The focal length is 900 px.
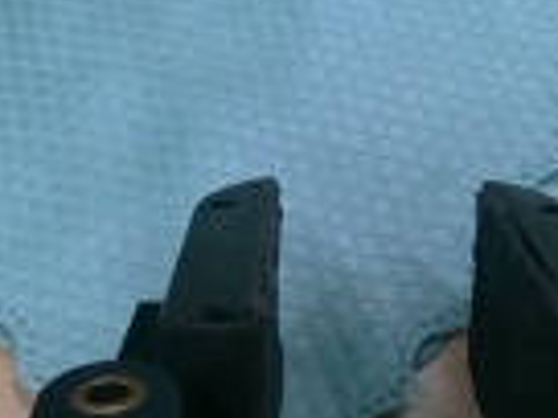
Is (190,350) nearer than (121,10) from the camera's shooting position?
Yes

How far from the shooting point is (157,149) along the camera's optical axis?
0.382ft

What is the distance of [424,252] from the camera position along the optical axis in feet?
0.352

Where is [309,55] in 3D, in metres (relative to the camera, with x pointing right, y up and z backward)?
(0.004, 0.021, -0.125)

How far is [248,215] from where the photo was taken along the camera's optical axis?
0.287 feet

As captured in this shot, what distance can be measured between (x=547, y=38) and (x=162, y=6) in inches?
2.28

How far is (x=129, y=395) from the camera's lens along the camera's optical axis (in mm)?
69

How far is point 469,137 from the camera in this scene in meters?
0.124

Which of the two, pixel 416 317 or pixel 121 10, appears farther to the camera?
pixel 121 10

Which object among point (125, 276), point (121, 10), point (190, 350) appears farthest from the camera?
point (121, 10)

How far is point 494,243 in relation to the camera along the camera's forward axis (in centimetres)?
8.7

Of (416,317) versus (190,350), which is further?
(416,317)

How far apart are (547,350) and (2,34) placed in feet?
0.306

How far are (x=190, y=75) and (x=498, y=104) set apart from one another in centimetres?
4.4

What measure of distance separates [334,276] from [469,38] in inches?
1.85

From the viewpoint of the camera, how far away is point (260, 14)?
130 mm

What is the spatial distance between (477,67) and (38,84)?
0.206 ft

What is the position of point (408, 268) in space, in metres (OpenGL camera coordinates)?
(0.016, -0.007, -0.107)

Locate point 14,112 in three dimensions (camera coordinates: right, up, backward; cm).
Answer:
(-3.6, 1.3, -12.2)

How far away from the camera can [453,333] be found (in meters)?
0.106

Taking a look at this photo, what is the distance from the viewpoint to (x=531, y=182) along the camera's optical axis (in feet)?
0.390

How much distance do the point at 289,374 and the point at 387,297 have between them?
1.5 centimetres

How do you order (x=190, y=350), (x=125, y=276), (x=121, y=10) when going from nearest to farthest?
(x=190, y=350) < (x=125, y=276) < (x=121, y=10)
